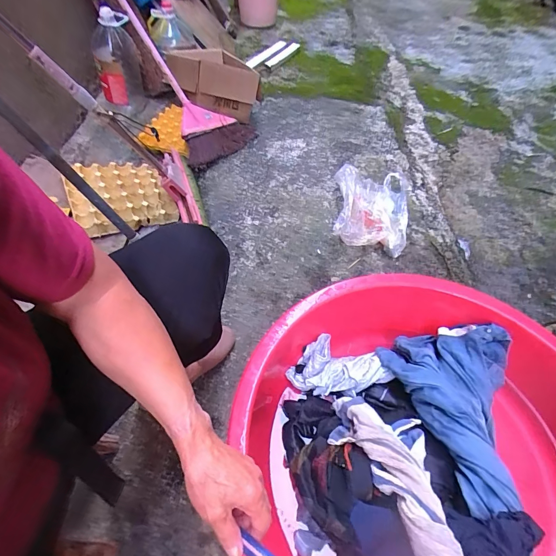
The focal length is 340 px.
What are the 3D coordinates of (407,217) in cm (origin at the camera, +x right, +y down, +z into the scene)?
(41.5, -19.3, 107.9)

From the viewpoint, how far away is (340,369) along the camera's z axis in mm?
723

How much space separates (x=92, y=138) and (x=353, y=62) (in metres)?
1.216

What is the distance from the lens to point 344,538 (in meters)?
0.502

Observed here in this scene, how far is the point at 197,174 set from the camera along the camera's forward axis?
1124 mm

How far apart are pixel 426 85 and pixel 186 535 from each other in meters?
1.931

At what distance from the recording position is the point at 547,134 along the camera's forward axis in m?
1.400

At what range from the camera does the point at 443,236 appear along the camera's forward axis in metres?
1.053

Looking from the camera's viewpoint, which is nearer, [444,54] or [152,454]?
[152,454]

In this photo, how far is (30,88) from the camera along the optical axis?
1143mm

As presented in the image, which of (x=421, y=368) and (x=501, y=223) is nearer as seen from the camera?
(x=421, y=368)

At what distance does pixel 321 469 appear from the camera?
558 mm

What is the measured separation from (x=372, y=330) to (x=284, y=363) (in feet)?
0.744

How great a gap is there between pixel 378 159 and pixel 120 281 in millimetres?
1129

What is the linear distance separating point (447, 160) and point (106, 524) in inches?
59.90

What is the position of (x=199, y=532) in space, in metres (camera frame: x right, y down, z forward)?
(-0.138, 0.448, 0.592)

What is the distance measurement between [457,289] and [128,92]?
1378 mm

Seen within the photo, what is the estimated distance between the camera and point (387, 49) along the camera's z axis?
1639 millimetres

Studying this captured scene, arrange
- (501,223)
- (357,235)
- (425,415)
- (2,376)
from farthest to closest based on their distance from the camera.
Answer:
(501,223) → (357,235) → (425,415) → (2,376)

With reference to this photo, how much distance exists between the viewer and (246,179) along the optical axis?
1147mm

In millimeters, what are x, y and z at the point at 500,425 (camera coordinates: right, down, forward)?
(467, 309, 706)

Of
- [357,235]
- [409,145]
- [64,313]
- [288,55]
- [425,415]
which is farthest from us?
[288,55]

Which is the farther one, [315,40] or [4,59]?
[315,40]
